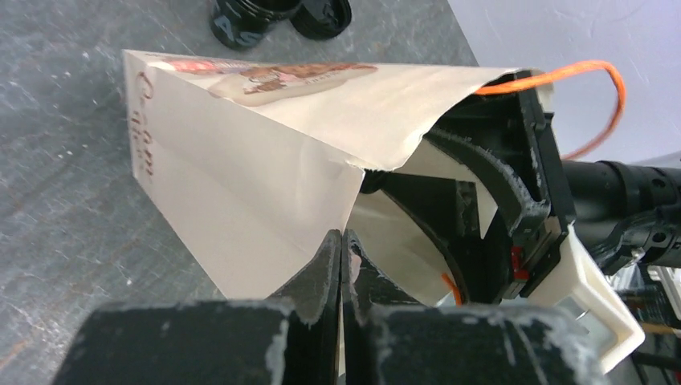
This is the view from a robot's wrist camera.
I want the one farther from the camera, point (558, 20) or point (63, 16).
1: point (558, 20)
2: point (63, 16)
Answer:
1
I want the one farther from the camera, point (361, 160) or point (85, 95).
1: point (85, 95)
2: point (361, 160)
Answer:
1
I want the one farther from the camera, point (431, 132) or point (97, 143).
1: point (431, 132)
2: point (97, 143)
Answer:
2
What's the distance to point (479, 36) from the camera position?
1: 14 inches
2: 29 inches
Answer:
2
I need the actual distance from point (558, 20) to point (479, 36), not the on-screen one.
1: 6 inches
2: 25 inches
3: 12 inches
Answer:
1
